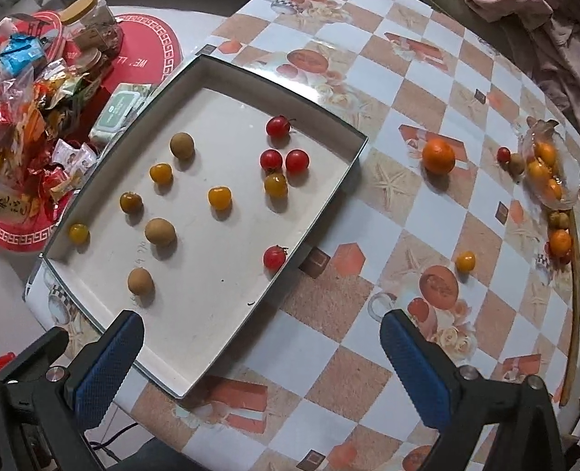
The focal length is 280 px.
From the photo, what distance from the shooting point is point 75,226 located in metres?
0.23

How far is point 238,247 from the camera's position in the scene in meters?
0.25

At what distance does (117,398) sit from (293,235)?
0.25 metres

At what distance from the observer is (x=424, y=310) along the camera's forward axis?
25.1cm

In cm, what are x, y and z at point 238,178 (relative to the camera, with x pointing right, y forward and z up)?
(-4.9, 26.4, 5.5)

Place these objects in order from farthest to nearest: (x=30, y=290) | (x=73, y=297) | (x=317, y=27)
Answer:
(x=317, y=27) → (x=30, y=290) → (x=73, y=297)

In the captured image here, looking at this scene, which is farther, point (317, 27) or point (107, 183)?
point (317, 27)

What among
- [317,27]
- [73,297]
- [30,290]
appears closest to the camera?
[73,297]

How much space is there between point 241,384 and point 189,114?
0.931 ft

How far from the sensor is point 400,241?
0.26 meters

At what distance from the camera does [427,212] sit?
0.27 metres

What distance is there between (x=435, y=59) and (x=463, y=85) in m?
0.05

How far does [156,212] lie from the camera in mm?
254

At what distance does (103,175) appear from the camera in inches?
9.50

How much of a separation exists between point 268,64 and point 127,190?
0.723 ft

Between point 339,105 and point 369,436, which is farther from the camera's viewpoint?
point 339,105

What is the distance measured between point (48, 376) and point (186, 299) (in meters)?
0.18

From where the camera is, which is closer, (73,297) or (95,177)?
(73,297)

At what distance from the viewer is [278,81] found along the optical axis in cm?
29.1

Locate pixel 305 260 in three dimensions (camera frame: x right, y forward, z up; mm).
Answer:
(14, 256, -22)

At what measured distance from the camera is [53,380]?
56 millimetres

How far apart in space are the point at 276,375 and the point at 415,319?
0.14 meters

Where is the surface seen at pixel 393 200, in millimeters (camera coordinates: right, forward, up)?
(104, 270, 34)
